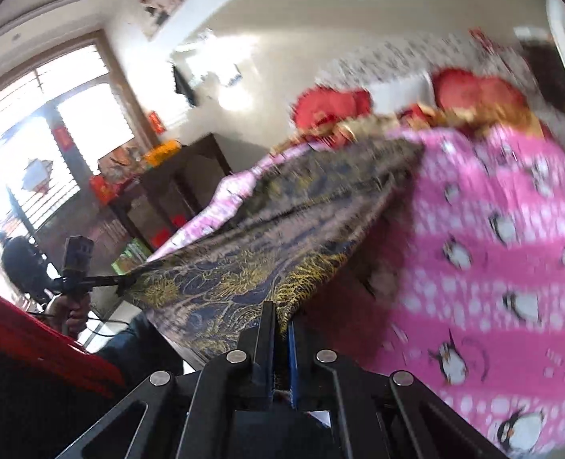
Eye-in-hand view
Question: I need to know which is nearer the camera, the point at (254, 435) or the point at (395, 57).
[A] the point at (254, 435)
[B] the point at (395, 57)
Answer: A

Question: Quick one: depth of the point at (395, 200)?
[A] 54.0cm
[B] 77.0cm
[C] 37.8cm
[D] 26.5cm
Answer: C

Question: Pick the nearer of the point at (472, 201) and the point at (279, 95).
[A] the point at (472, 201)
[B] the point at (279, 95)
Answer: A

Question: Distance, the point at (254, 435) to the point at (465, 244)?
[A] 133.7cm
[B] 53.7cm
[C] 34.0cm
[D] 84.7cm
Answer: C

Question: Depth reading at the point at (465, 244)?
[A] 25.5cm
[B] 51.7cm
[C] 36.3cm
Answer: A

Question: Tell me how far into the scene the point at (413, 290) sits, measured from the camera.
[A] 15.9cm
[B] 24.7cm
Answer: B

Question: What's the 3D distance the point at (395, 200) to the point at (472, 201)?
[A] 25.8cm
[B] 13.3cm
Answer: B

